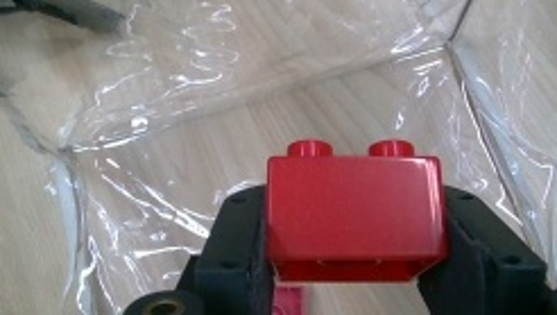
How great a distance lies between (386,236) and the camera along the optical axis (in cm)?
8.8

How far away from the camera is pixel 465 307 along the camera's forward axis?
7.8cm

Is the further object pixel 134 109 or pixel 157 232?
pixel 134 109

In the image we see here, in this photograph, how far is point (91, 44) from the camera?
310 mm

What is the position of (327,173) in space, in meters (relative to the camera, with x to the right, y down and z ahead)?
(0.009, 0.003, 0.093)

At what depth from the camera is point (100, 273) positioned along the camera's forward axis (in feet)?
0.891

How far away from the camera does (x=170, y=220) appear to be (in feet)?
0.904

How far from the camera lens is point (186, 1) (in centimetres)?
31.2

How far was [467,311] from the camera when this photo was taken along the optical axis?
7.8 cm

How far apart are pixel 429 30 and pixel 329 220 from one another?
233 mm

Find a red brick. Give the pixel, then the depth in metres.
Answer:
[354, 214], 0.090 metres

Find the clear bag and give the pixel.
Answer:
(166, 130)

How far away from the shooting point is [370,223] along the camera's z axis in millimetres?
89

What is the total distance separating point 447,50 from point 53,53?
237 millimetres

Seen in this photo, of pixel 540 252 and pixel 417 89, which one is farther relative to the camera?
pixel 417 89

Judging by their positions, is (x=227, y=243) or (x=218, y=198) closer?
(x=227, y=243)

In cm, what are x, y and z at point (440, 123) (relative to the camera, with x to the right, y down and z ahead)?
(9.2, -1.9, 27.5)

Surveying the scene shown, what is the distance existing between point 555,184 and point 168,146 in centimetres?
21.7

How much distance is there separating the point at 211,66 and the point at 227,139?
0.153 ft
